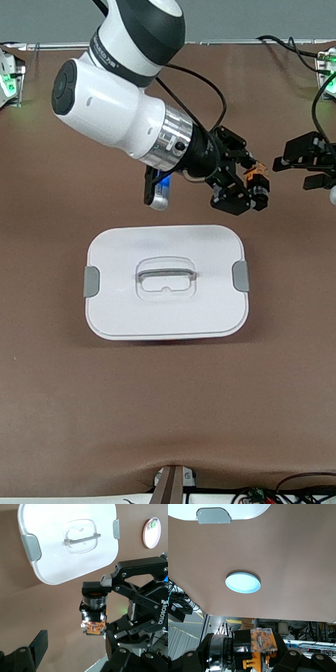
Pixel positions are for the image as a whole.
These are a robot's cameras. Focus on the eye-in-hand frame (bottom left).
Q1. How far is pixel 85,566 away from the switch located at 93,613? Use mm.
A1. The distance separating pixel 85,566 and the switch located at 93,613 is roughly 296 mm.

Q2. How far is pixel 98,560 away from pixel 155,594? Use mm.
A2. The distance separating pixel 98,560 and pixel 155,594 is roughly 327 mm.

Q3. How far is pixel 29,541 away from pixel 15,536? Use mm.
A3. The distance separating pixel 29,541 and pixel 15,536 is roughly 158 mm.

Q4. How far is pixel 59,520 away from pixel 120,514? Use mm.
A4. The distance separating pixel 59,520 and pixel 120,514 is roughly 451 mm.

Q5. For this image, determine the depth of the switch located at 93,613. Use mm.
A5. Relative to the camera, the switch located at 93,613 sits at a depth of 175 mm.

